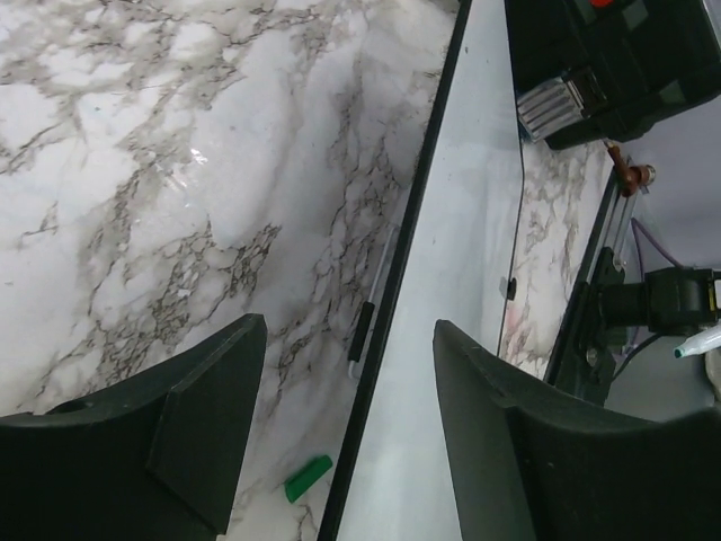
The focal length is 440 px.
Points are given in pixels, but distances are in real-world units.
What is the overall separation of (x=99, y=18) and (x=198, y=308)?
0.653 feet

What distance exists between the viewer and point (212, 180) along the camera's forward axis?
31.8cm

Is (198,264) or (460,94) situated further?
(198,264)

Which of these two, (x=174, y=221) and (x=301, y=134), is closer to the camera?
(x=174, y=221)

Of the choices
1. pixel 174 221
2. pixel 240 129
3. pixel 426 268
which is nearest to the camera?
pixel 426 268

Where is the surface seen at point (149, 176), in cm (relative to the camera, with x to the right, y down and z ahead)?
(-14.3, -6.6, 29.2)

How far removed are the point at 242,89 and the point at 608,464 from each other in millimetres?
358

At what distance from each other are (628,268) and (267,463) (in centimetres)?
68.9

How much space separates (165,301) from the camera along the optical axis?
289mm

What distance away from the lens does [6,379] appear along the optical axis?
0.770 feet

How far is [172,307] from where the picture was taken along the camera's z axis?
292mm

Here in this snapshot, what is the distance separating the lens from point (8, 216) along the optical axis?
9.58 inches

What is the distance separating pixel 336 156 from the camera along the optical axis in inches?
15.39

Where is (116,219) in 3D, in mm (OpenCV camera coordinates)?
(-156, -36, 277)

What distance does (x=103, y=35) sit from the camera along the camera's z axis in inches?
11.18

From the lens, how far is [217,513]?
107mm

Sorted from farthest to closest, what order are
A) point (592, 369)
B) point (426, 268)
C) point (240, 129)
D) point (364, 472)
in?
point (592, 369) > point (240, 129) > point (426, 268) > point (364, 472)

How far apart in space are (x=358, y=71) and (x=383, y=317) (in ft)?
1.05

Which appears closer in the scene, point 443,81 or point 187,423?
point 187,423

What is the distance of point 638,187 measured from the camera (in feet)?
2.51

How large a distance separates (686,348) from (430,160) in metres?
0.14

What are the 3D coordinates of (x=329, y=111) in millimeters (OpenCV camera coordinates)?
(-30, -147, 392)

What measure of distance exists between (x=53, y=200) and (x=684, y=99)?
0.62m
